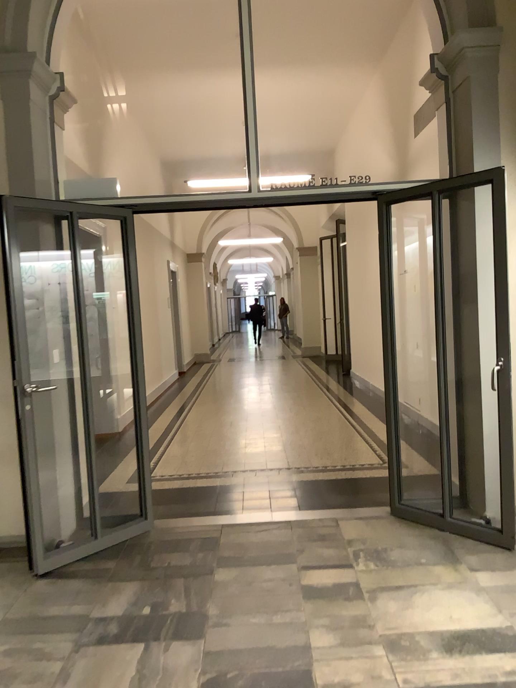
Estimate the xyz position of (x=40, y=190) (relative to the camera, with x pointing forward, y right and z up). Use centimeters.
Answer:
(362, -138, 95)

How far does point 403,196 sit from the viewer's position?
354cm

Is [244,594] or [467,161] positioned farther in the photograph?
[467,161]

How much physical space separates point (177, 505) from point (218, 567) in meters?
1.09

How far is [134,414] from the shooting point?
3.78 meters

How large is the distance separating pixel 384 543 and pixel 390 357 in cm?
117

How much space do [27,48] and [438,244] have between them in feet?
9.16

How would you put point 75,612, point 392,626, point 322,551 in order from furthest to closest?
1. point 322,551
2. point 75,612
3. point 392,626

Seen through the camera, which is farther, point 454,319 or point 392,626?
point 454,319

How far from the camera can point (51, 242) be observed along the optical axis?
3.68 meters

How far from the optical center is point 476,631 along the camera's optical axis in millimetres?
2465

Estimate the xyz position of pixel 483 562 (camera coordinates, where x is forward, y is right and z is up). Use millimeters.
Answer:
(3076, 1204, -1177)

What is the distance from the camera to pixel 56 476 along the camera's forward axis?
3.62 meters

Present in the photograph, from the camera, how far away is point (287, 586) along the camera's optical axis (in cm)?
293

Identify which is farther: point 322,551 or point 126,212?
point 126,212

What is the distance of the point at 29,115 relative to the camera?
140 inches

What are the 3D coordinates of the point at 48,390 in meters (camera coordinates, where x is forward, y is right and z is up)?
(3.64, -1.34, -0.30)

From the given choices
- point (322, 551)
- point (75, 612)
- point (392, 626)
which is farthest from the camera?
point (322, 551)

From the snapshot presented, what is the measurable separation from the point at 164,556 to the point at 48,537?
0.75m

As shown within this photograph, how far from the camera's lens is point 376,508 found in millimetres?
3918

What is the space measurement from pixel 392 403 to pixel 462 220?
48.7 inches

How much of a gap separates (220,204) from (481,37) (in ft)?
6.23

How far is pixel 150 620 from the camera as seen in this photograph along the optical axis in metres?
2.69
